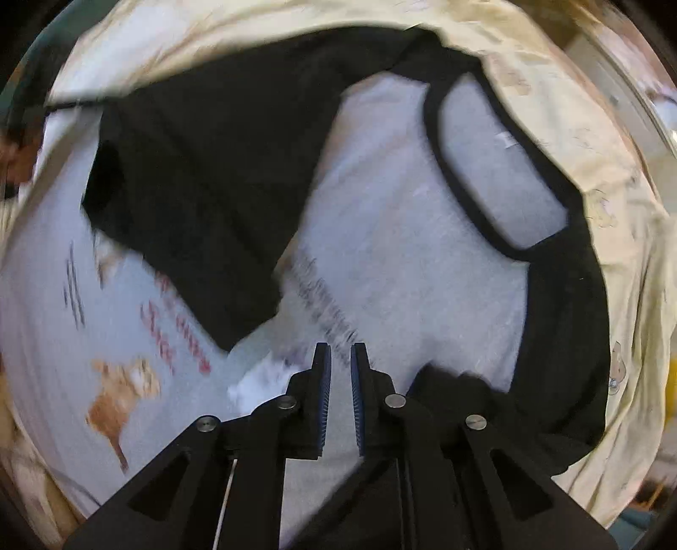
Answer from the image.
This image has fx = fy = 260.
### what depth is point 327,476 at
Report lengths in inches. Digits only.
6.0

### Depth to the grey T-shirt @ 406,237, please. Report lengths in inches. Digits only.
6.1

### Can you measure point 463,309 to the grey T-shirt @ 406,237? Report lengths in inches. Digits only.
2.3

